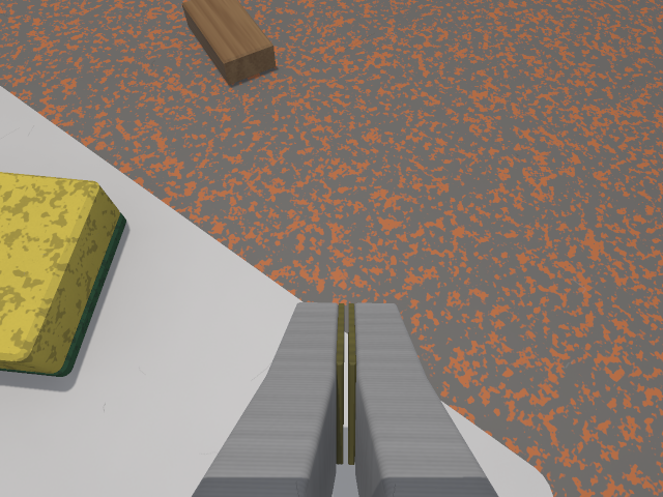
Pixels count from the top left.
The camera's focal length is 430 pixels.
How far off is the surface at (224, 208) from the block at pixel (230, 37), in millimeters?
I'd say 100 mm.
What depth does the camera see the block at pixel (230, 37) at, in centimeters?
I'd estimate 23.0 cm.
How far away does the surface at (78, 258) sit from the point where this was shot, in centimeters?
16.0 cm from the camera.
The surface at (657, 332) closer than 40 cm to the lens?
yes
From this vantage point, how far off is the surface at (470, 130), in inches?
That's 8.9 in.
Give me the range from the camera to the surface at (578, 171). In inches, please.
Somewhere near 8.5 in.
